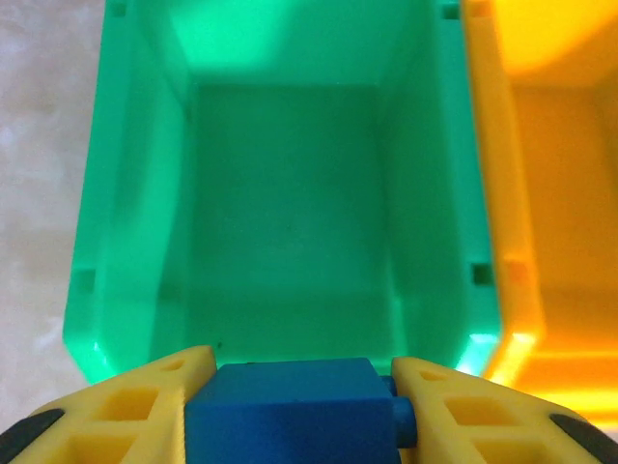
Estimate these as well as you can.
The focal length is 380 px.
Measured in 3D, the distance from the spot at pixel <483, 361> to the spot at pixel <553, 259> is 10.6 cm.
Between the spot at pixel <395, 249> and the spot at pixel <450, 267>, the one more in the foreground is the spot at pixel <450, 267>.
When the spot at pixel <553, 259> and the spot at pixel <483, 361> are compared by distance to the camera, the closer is the spot at pixel <483, 361>.
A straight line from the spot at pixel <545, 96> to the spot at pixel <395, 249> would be 12.4 cm long.
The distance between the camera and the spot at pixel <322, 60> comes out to 18.8 cm.
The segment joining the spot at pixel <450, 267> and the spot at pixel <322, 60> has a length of 12.6 cm.
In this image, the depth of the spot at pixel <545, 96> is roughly 20.4 cm.
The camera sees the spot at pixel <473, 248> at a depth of 10.8 cm.
